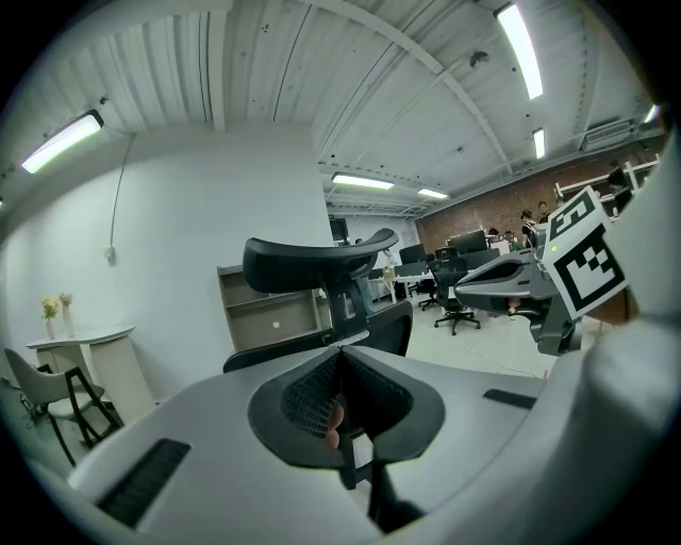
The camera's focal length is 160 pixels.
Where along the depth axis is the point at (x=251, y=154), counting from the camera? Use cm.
117.8 centimeters.
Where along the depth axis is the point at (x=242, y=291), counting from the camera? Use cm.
103.5 centimeters.
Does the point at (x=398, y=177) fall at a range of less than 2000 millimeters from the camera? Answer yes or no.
No.
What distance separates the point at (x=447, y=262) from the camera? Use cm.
186.0 centimeters.
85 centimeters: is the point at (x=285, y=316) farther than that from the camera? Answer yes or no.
Yes.
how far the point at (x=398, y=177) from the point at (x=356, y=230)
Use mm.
1892 millimeters.
